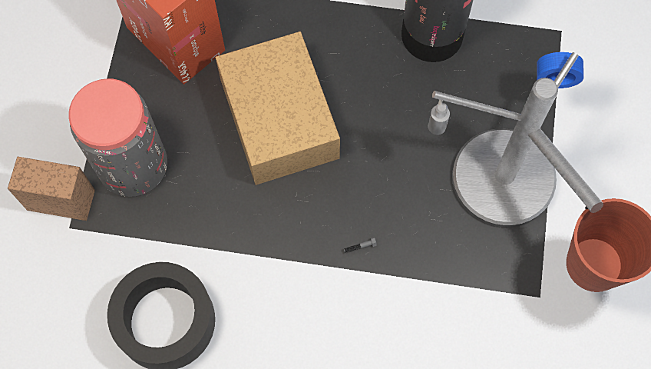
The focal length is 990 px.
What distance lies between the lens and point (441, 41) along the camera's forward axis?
1.156 m

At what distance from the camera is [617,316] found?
1.099 meters

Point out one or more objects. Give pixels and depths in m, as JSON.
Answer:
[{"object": "plug", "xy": [438, 119], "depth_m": 0.984}]

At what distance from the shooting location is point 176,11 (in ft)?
3.464

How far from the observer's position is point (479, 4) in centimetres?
123.4

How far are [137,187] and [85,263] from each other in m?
0.103

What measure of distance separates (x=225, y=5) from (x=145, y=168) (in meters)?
0.262

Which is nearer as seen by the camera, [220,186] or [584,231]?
[584,231]

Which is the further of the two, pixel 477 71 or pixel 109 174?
pixel 477 71

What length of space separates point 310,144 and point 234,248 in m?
0.148

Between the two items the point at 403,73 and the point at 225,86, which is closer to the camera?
the point at 225,86

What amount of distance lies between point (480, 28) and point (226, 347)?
0.496 metres

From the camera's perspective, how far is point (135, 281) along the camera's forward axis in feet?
3.495

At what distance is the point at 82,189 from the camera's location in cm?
110.3

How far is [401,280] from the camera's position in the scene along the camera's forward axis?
111.4 cm

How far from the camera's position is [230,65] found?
3.726 feet

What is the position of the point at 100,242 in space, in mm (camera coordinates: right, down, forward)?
(-257, 66, 1131)

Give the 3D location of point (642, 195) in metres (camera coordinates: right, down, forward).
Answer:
(0.367, 0.013, 1.147)
